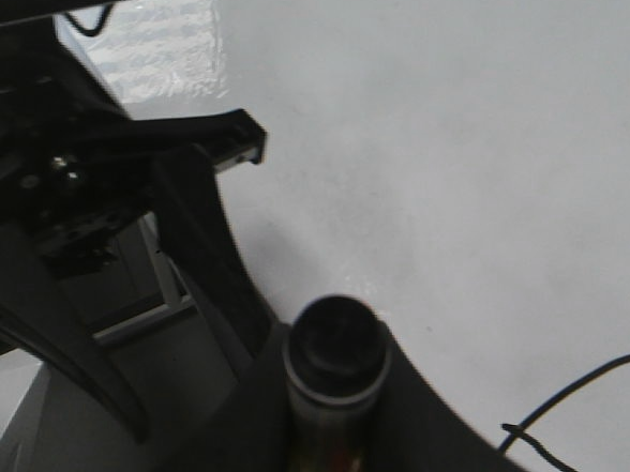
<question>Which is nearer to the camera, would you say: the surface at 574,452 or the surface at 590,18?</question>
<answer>surface at 574,452</answer>
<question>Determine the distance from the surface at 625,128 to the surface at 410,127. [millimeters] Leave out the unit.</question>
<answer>118</answer>
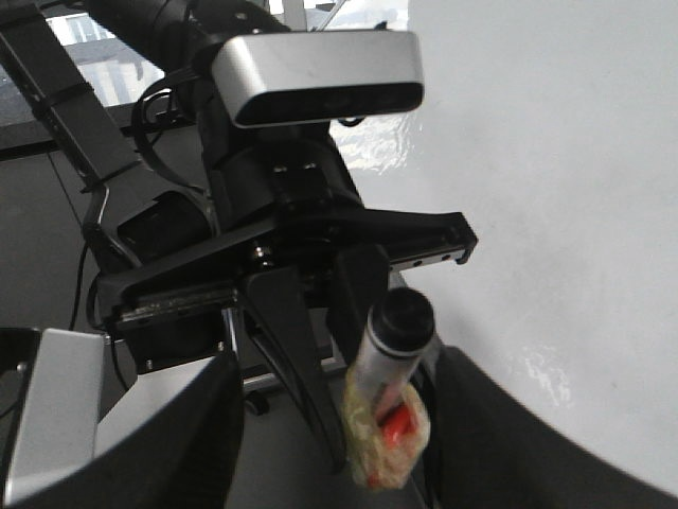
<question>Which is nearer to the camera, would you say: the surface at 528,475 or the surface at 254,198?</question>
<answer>surface at 528,475</answer>
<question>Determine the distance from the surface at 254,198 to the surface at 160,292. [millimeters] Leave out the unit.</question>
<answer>53</answer>
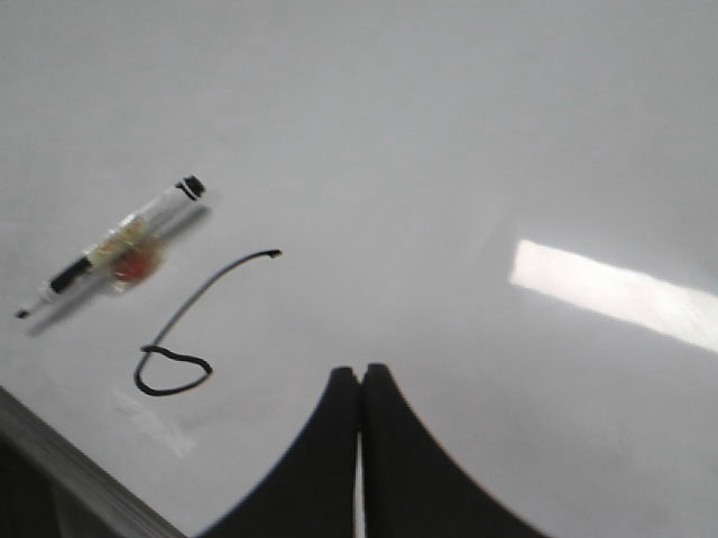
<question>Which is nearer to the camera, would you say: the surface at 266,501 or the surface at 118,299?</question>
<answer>surface at 266,501</answer>
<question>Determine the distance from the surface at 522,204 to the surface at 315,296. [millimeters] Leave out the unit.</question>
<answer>126</answer>
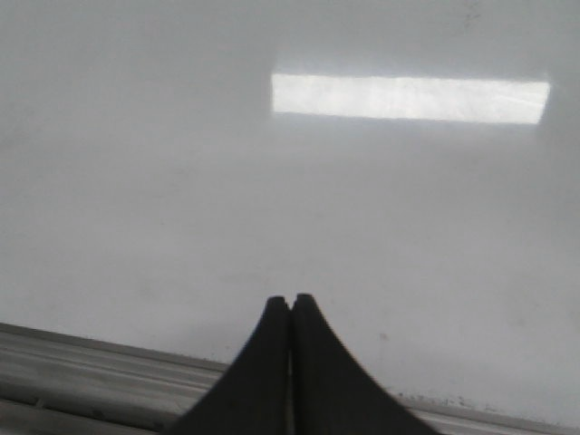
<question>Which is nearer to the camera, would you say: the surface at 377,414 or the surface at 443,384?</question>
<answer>surface at 377,414</answer>
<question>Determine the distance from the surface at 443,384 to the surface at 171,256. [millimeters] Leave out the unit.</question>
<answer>119</answer>
